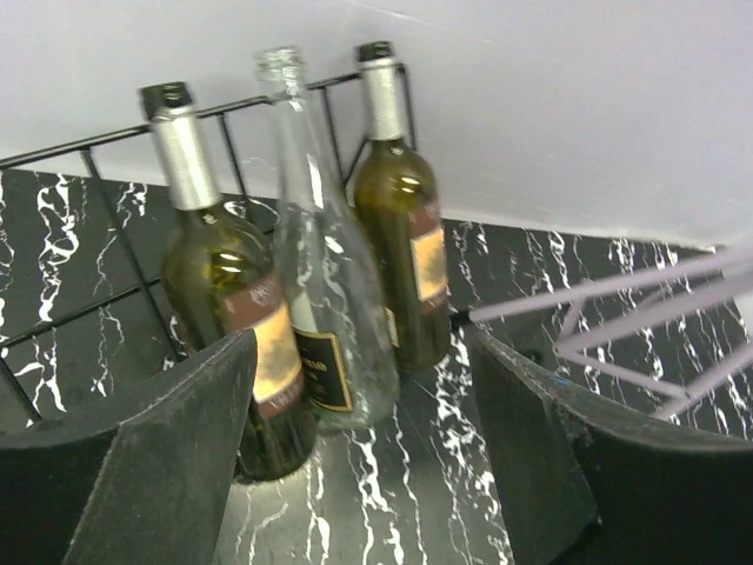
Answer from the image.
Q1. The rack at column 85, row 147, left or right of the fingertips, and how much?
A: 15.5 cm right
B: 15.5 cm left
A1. B

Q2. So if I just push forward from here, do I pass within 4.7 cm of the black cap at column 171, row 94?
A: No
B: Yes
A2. A

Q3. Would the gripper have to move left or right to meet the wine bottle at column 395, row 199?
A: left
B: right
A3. B

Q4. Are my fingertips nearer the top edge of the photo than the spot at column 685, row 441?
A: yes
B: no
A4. A

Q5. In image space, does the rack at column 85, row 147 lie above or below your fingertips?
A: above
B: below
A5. A

